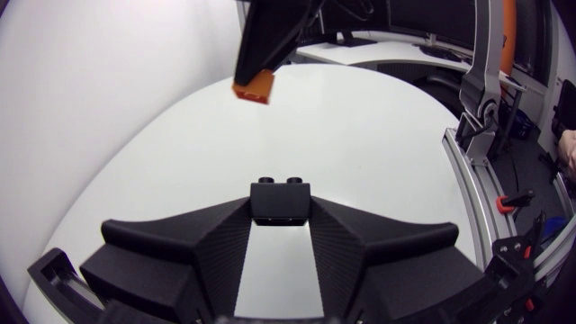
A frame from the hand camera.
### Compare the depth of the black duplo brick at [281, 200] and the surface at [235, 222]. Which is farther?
black duplo brick at [281, 200]

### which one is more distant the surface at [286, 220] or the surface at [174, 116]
surface at [174, 116]

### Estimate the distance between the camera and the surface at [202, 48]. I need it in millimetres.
846

